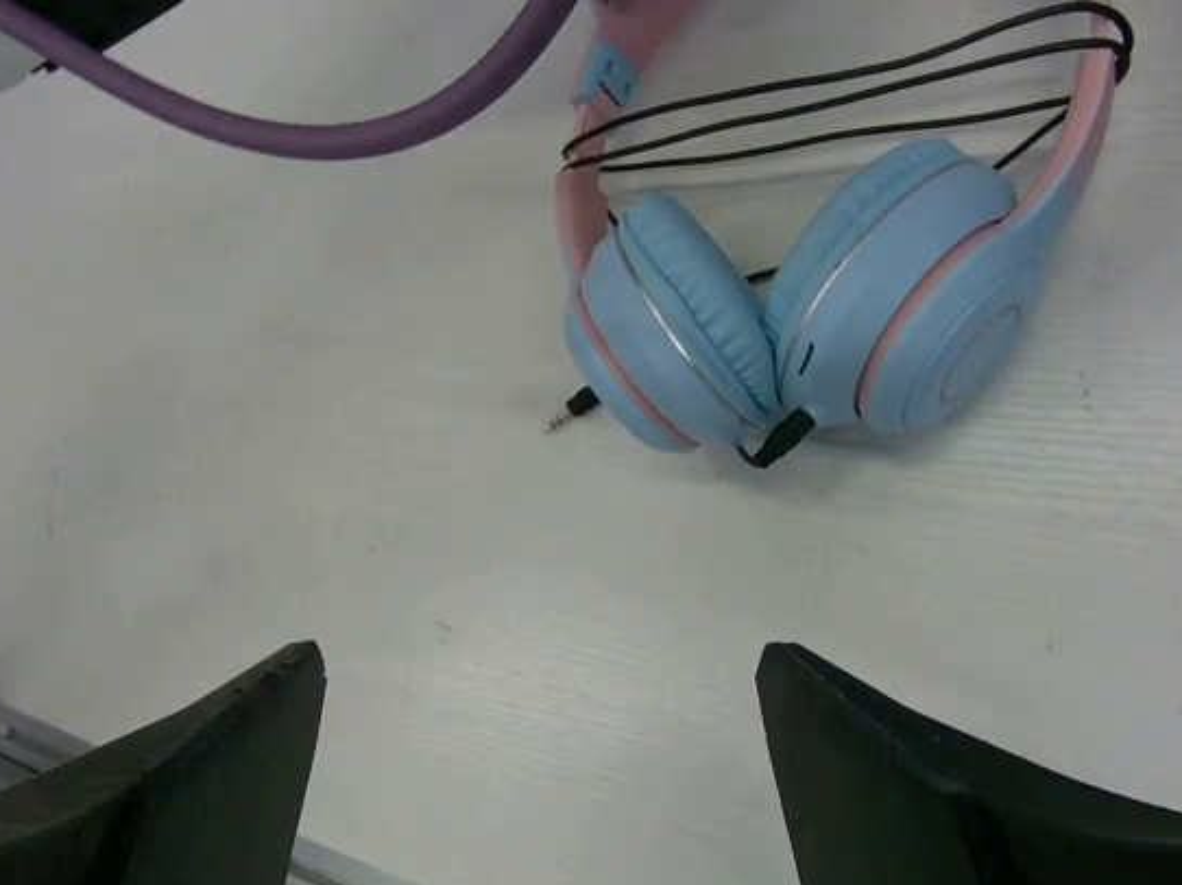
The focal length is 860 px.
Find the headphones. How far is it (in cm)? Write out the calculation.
Pixel: (903, 295)
Edges: (568, 339), (1064, 226)
Apparent size = √((1064 − 568)² + (339 − 226)²) = 509 px
Physical size ≈ 14.6 cm
Distance from the camera = focal length × physical size ÷ apparent size = 860 × 14.6 ÷ 509 = 24.7 cm
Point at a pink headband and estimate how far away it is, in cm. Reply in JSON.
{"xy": [1074, 151], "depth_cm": 24.2}
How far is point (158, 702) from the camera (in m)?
0.463
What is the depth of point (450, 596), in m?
0.377
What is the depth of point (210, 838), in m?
0.100
